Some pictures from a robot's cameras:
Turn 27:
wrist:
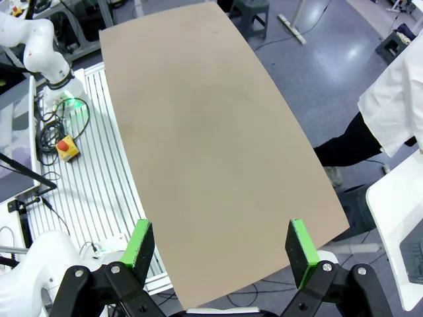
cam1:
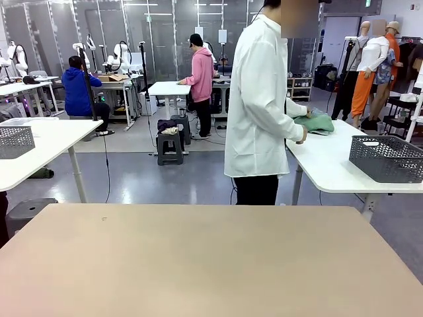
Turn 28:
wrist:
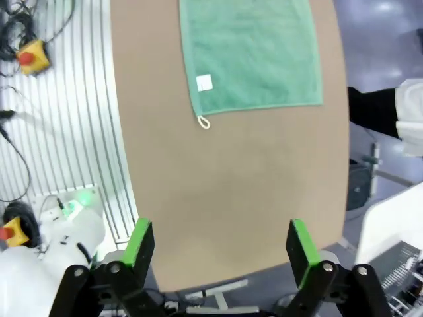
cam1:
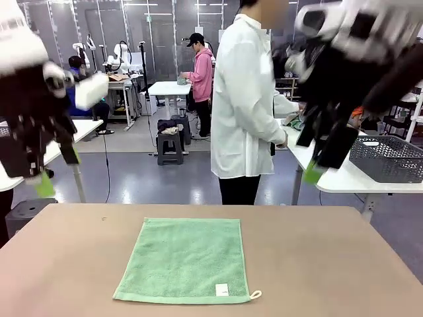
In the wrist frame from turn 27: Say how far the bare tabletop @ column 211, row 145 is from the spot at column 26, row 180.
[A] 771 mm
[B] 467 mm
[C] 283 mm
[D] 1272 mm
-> [A] 771 mm
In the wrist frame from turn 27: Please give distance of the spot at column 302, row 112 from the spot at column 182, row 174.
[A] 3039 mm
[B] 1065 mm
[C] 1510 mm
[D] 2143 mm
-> [C] 1510 mm
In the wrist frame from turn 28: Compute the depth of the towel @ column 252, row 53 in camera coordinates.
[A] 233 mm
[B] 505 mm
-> [B] 505 mm
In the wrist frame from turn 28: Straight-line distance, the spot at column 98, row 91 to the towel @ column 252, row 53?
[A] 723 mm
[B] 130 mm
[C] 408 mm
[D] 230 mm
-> [C] 408 mm
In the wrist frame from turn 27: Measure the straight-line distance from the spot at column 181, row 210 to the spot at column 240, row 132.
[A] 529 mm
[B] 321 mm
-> [B] 321 mm
